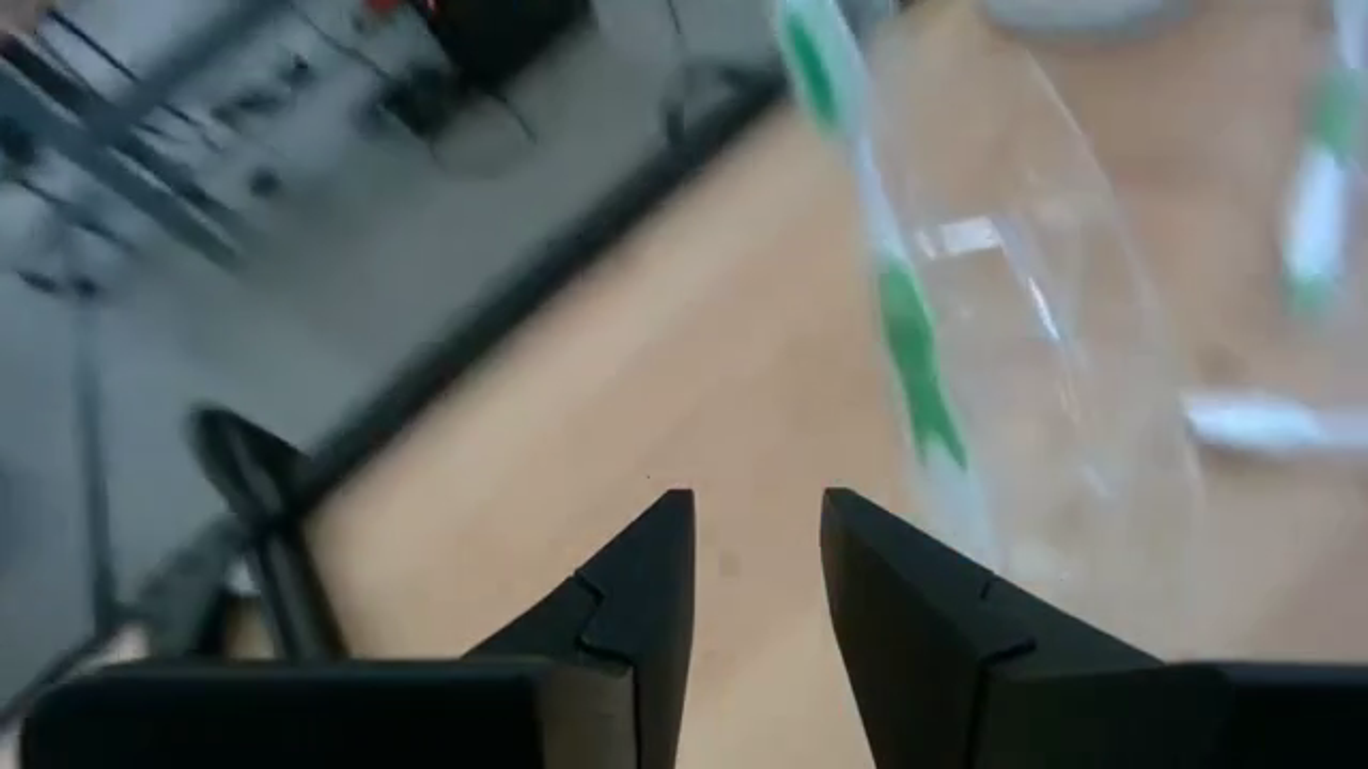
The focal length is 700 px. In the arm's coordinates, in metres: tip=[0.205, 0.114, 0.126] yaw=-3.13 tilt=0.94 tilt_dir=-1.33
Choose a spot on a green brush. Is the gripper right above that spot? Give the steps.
Green brush: pixel (888, 300)
Going straight down, the gripper lands at: (849, 671)
Gap right in the picture ≈ 0.034 m
Gap up in the picture ≈ 0.148 m
Picture right, in the arm's axes = (cos(yaw), sin(yaw)) = (cos(-3.13), sin(-3.13)) = (-1.000, -0.012)
Picture up, in the arm's axes = (-sin(yaw), cos(yaw)) = (0.012, -1.000)
Move = gap right × picture right + gap up × picture up = 0.034 × (-1.000, -0.012) + 0.148 × (0.012, -1.000) = (-0.032, -0.148) m
Target = tip + move = (0.205, 0.114) + (-0.032, -0.148) = (0.173, -0.034) m
Distance to move = √((-0.032)² + (-0.148)²) = 0.151 m
Lined up (within 0.02 m)? 0.151 ≥ 0.02, so no
